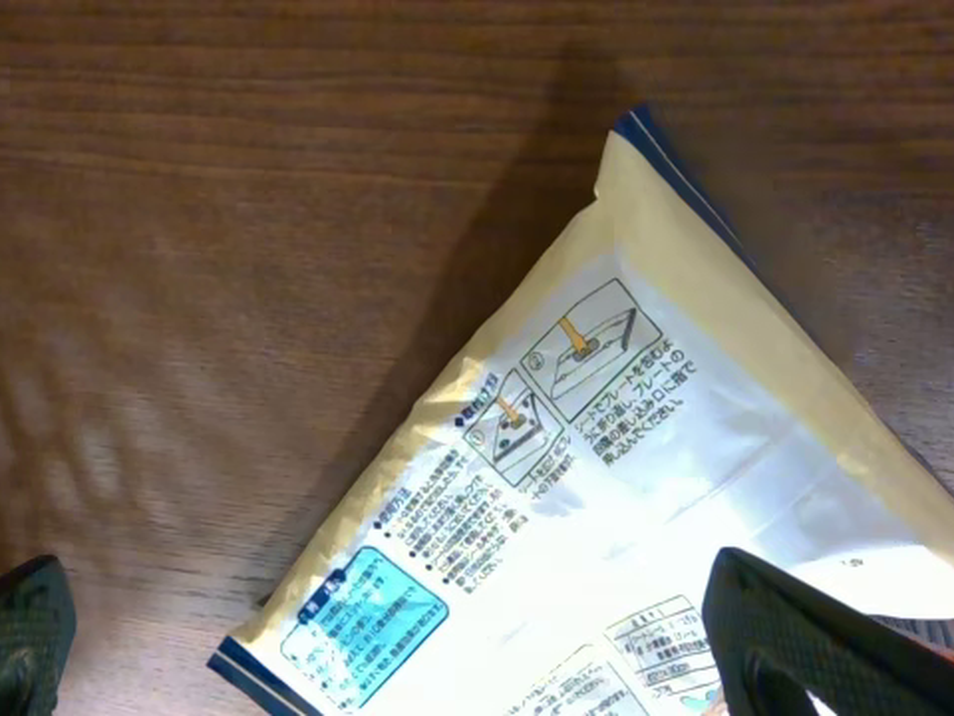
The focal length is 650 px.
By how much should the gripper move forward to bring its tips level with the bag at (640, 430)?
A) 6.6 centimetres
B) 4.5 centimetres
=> B
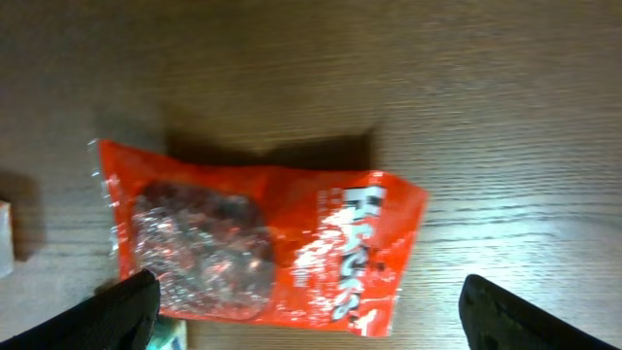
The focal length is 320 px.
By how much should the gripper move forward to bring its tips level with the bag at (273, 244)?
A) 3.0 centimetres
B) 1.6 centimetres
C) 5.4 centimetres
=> C
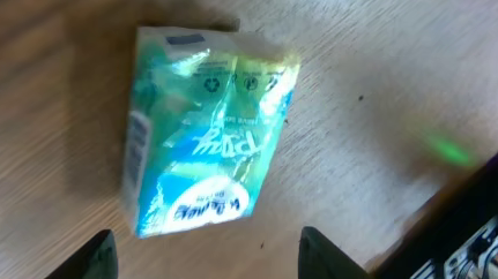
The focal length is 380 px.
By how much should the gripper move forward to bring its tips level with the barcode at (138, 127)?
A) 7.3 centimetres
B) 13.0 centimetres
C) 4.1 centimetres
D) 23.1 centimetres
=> C
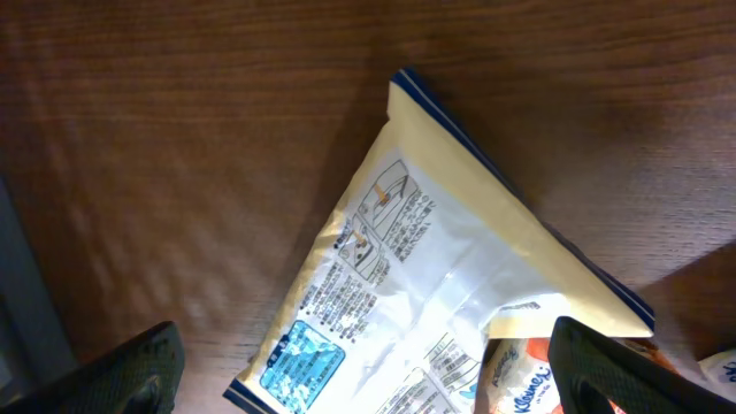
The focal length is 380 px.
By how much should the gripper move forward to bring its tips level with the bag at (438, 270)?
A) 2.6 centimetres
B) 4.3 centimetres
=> B
